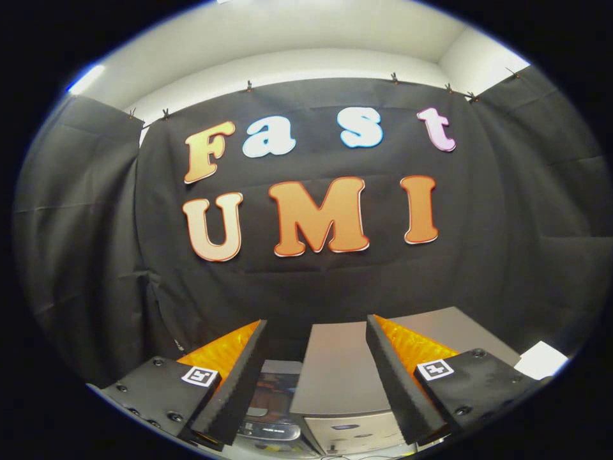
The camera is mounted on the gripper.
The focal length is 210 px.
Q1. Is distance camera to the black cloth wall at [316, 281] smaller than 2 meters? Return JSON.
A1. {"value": true}

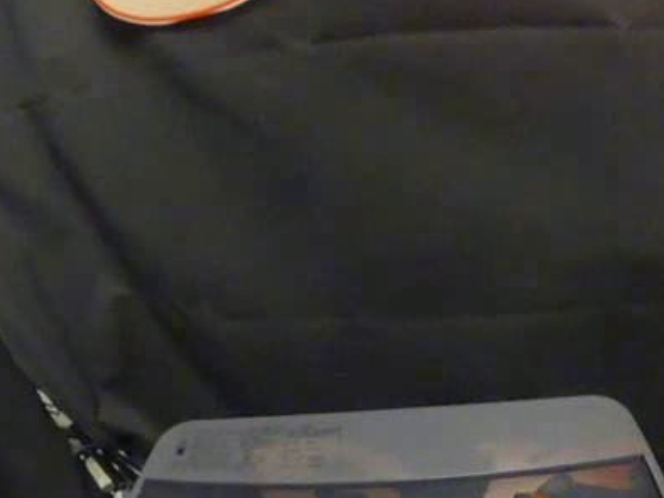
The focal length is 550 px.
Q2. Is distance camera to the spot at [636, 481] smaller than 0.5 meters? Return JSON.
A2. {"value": true}

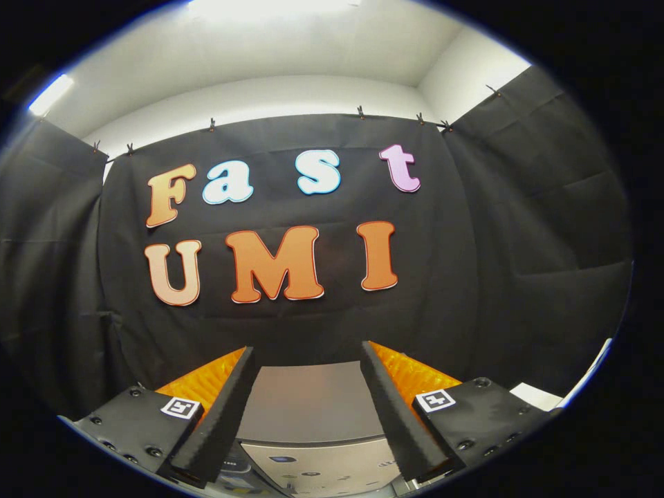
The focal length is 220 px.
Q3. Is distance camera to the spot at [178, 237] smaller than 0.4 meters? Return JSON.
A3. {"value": false}

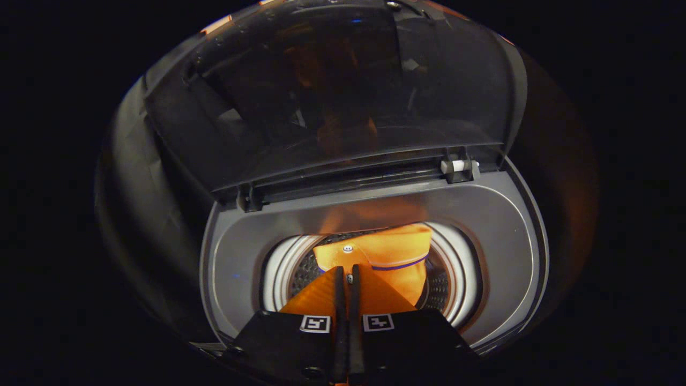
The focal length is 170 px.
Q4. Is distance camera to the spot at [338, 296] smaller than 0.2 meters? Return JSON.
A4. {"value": true}

